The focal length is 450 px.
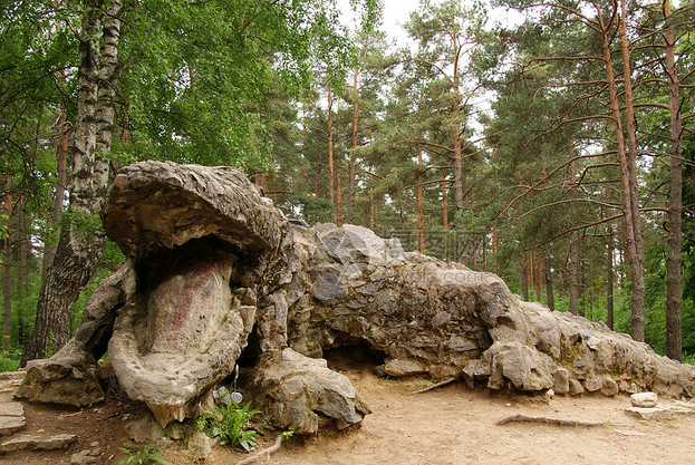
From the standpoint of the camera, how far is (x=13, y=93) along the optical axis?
9.13 m

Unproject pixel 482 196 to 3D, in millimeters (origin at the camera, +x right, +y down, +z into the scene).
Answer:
(8133, -2114, 25962)

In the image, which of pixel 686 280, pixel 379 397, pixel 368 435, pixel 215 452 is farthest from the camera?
pixel 686 280

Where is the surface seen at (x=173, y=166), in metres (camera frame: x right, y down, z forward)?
(-1.52, -0.57, 4.22)

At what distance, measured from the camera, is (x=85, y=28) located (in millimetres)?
7317

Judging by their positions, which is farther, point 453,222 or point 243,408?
point 453,222

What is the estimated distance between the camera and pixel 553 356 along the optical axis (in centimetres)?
778

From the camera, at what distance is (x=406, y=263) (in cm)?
869

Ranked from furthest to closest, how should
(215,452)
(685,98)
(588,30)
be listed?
(685,98) → (588,30) → (215,452)

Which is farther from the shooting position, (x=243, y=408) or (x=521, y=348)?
(x=521, y=348)

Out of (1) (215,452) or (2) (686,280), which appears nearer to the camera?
(1) (215,452)

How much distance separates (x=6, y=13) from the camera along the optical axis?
8.66m

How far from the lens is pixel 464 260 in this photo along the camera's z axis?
14713mm

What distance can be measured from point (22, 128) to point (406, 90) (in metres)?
13.7

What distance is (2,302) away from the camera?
17081 mm

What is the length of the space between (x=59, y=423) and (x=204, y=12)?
7.11 meters

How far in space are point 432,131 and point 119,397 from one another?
48.3ft

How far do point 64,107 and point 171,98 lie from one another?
2378mm

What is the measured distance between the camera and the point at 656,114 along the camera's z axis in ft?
52.6

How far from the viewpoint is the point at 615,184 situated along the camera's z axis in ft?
59.8

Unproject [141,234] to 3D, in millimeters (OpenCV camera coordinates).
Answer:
(-2072, 38, 4847)

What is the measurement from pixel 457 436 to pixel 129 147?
23.2 feet

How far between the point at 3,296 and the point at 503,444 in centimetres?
1686
